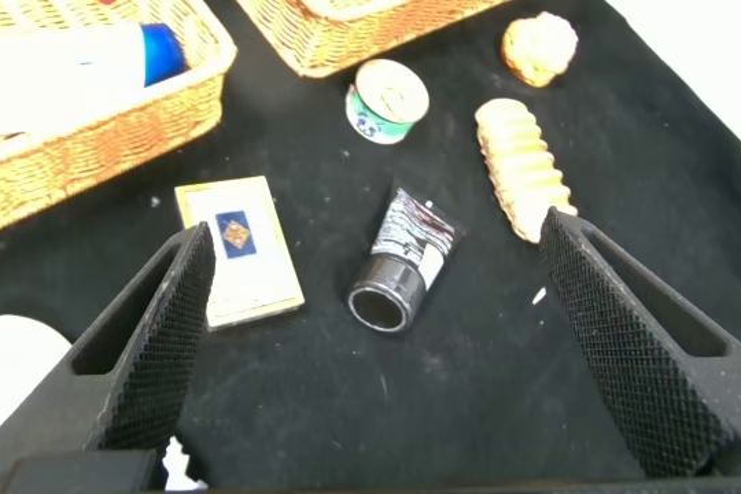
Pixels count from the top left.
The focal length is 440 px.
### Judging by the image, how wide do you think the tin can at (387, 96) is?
It's about 0.060 metres across.

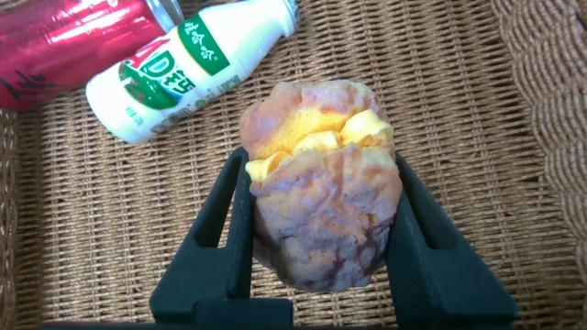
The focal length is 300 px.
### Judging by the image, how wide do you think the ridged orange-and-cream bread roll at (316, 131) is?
It's about 0.051 metres across.

